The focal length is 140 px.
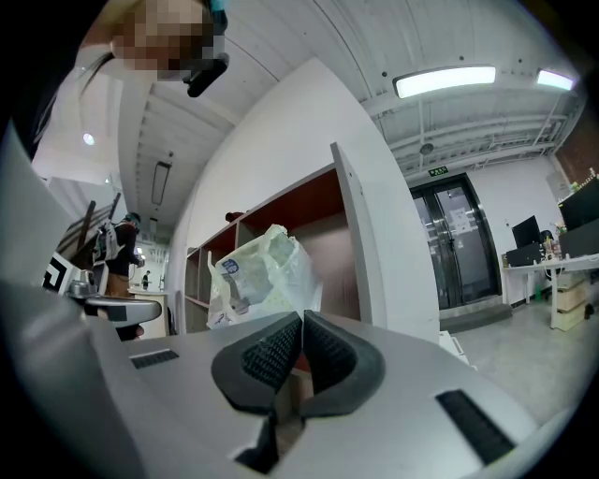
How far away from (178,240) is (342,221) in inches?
95.78

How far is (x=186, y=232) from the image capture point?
4.401ft

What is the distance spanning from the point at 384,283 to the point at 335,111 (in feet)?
1.736

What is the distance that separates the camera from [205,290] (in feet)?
1.469

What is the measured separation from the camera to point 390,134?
1.483 meters

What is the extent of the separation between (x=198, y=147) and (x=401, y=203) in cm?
224.9

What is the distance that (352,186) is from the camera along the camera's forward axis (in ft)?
0.531

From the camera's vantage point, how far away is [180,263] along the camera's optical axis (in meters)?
1.338

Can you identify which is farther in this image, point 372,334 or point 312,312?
point 312,312

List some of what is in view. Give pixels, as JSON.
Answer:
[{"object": "pack", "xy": [258, 277]}]

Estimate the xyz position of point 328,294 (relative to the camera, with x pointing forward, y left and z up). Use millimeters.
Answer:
(273, -52, -110)

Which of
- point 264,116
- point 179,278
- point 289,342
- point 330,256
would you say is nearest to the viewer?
point 289,342

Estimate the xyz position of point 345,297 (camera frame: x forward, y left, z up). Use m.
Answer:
(0.249, -0.082, -0.110)

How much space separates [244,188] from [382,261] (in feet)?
2.011

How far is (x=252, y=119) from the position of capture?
90.6cm

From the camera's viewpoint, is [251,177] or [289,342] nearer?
[289,342]

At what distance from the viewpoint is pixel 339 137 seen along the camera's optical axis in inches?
13.35

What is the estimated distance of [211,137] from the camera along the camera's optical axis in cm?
135.0
